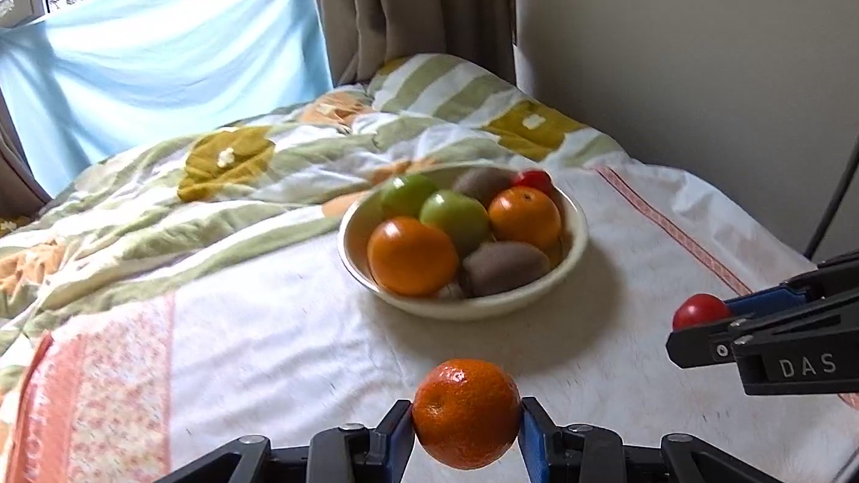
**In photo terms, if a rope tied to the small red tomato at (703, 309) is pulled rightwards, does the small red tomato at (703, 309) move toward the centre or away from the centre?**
away from the centre

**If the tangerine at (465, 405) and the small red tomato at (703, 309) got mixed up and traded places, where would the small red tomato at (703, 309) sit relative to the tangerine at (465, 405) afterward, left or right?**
left

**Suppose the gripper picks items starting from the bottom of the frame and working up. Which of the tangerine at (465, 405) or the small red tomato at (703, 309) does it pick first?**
the tangerine

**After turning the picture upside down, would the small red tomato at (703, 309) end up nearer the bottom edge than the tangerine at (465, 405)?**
yes

